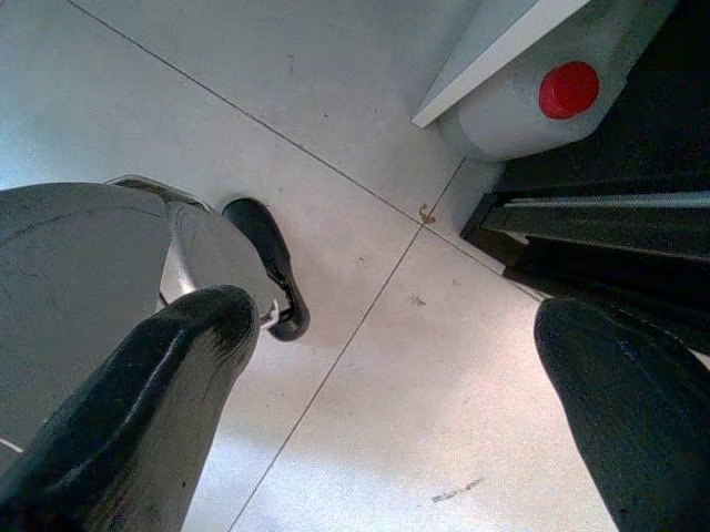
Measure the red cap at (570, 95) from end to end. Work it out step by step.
True size ≈ 4.5 cm
Edge pixels: (557, 68), (579, 114)
Size in the image = √((579 − 557)² + (114 − 68)²) = 51 px
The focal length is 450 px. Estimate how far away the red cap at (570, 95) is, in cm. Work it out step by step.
Depth = focal length × true size / size in the image = 450 × 4.5 / 51 = 39.7 cm
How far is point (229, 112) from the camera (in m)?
0.57
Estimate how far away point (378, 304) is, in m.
0.63
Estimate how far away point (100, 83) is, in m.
0.56
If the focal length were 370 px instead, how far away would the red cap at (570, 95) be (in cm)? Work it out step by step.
Depth = focal length × true size / size in the image = 370 × 4.5 / 51 = 32.6 cm
